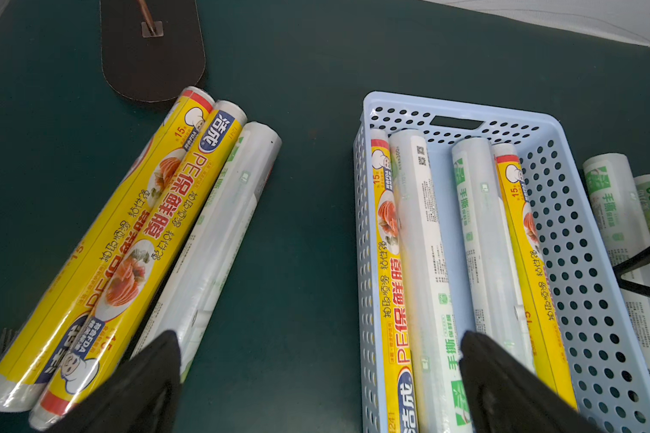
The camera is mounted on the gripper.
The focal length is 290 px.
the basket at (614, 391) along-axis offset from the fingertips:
10 centimeters
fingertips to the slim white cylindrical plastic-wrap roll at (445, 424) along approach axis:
7 centimeters
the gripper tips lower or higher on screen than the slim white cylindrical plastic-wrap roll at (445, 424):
higher
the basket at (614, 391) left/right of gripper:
right
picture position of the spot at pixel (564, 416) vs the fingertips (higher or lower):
lower
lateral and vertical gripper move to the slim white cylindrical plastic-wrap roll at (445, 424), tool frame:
right by 10 centimeters, down by 20 centimeters
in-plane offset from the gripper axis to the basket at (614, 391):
right by 28 centimeters, down by 21 centimeters
